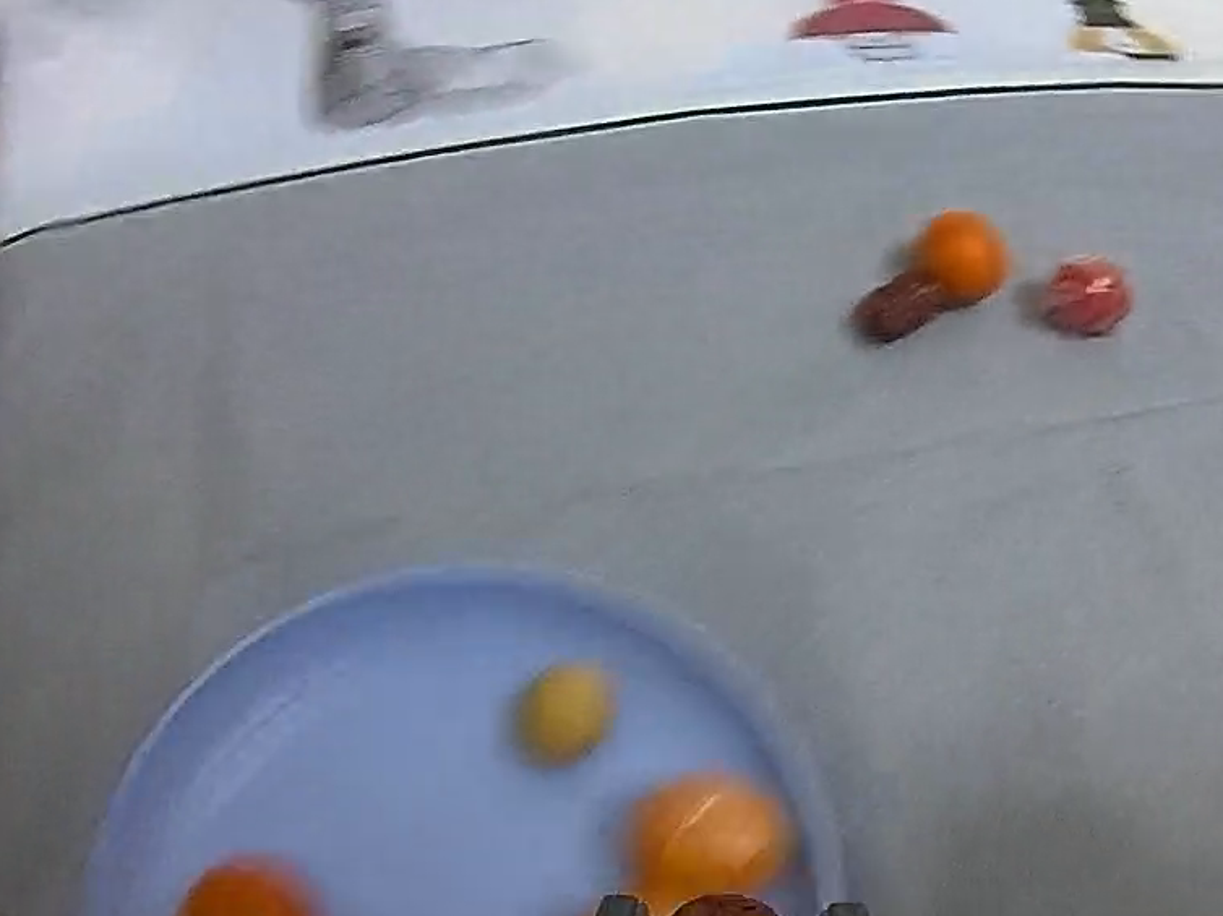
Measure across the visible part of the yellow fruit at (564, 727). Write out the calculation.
Physical size ≈ 2.8 cm
Edge pixels: (564, 665), (564, 766)
Apparent size = 766 − 665 = 101 px
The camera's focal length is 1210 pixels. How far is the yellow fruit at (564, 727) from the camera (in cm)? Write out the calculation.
Distance = focal length × physical size ÷ apparent size = 1210 × 2.8 ÷ 101 = 33.5 cm
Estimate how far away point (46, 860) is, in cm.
31.3
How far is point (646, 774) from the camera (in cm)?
33.6
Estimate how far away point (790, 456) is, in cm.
41.1
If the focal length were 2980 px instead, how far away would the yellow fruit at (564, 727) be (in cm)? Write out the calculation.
Distance = focal length × physical size ÷ apparent size = 2980 × 2.8 ÷ 101 = 82.6 cm
